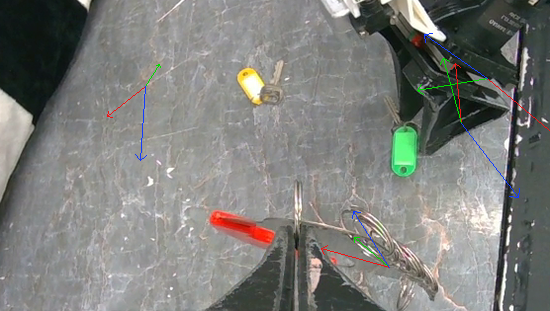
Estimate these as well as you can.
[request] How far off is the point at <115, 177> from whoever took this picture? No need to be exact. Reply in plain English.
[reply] 19 inches.
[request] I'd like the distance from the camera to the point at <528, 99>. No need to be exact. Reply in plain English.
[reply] I'd estimate 15 inches.
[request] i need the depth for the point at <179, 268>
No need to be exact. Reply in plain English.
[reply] That's 17 inches.
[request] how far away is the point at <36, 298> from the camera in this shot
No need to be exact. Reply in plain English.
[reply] Approximately 18 inches.
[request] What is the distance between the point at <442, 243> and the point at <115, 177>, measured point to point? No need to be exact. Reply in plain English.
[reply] approx 14 inches
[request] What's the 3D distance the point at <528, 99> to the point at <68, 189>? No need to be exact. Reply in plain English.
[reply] The distance is about 19 inches.
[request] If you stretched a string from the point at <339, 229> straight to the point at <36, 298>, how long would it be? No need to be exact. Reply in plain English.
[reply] About 13 inches, straight-line.
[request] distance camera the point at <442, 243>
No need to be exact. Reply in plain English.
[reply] Maybe 14 inches.
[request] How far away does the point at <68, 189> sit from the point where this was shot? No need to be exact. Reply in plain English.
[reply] It's roughly 20 inches from the lens.
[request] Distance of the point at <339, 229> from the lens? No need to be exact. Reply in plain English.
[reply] Depth: 15 inches.
